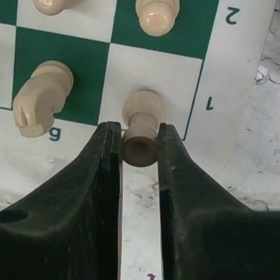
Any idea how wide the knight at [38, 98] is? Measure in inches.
0.6 in
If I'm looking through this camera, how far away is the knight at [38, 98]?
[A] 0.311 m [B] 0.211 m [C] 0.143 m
C
